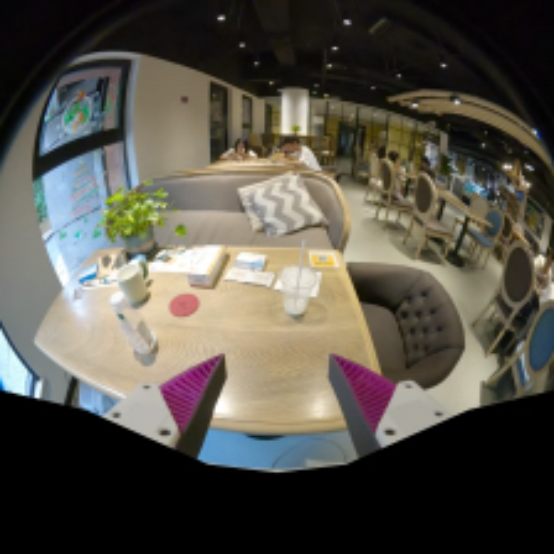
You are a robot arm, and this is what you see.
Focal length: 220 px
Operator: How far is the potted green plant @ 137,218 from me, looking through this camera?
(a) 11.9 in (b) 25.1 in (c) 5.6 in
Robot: b
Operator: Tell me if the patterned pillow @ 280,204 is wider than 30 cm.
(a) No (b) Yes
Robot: b
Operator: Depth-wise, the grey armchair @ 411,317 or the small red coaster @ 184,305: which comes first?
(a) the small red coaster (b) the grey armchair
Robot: a
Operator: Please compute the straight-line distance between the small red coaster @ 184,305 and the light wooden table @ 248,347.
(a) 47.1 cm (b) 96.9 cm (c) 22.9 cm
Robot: c
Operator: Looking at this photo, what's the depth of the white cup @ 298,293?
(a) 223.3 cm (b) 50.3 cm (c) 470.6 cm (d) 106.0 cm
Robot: b
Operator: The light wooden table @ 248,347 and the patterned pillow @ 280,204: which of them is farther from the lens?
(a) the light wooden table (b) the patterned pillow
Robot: b
